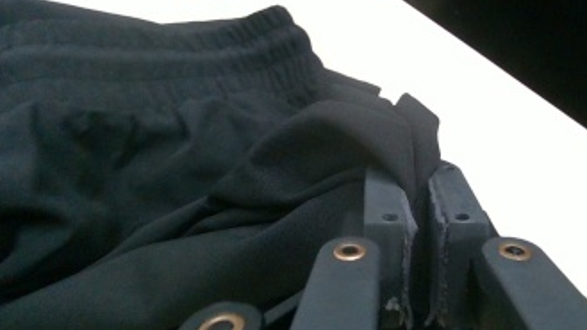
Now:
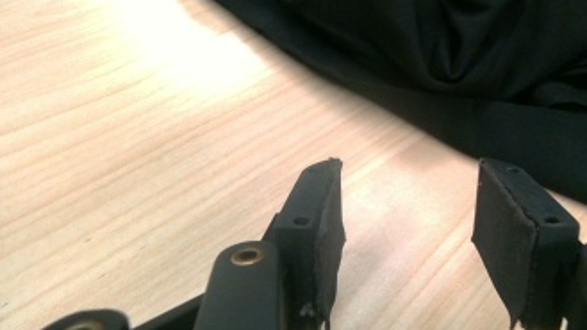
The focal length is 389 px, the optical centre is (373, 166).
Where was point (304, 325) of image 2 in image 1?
on the gripper
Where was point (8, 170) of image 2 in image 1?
out of view
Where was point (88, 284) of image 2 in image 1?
out of view
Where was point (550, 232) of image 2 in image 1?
on the gripper
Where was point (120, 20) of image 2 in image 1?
out of view
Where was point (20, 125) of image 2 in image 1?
out of view
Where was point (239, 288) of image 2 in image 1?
on the gripper
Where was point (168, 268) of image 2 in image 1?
out of view
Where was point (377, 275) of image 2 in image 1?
out of view
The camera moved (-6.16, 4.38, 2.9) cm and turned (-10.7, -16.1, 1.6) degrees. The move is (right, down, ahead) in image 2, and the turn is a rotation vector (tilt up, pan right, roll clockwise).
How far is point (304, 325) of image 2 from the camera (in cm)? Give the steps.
In image 1: it moves with the camera, so can't triangulate
Depth ≈ 7.5 cm
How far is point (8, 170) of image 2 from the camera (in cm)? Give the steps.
In image 1: out of view, so can't triangulate
Depth ≈ 14.1 cm
